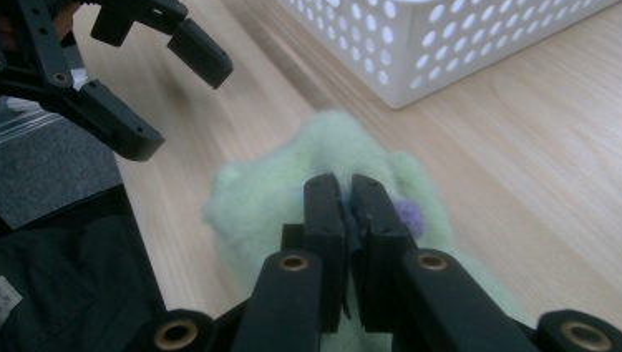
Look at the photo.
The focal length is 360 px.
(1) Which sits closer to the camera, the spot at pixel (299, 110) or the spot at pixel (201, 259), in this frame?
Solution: the spot at pixel (201, 259)
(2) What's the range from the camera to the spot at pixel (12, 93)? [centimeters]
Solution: 14.4 cm
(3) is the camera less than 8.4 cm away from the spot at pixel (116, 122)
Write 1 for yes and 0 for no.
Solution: 0
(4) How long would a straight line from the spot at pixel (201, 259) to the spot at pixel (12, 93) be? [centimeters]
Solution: 10.9 cm
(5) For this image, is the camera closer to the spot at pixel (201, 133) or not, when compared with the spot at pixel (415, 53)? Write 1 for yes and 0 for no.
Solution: 0
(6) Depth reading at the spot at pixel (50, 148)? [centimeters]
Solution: 108.5 cm
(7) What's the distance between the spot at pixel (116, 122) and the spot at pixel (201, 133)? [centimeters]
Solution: 8.1 cm
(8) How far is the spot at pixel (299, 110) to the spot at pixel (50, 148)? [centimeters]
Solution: 115.0 cm
